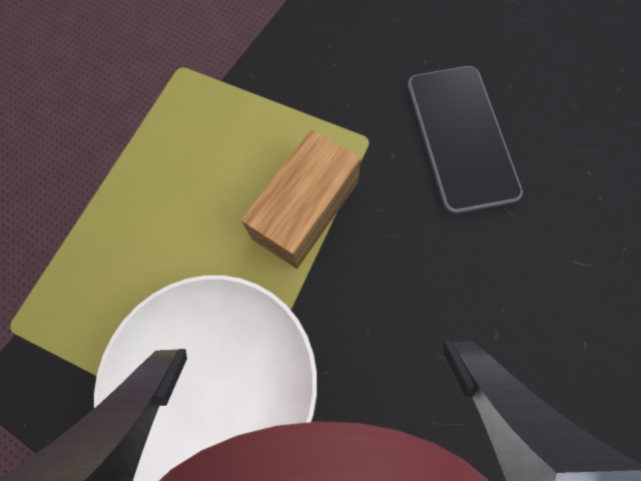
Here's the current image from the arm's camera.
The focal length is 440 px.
- Which is the closer of the two, the block at pixel x=302, y=198 or the phone at pixel x=463, y=140?
- The block.
- Could you tell me how far apart the bowl at pixel x=222, y=369 and the block at pixel x=302, y=198 really are? (Unit: m)
- Approximately 0.155 m.
- Which of the spot at x=312, y=360 and the spot at x=455, y=276 is at the greater distance from the camera?
- The spot at x=455, y=276.
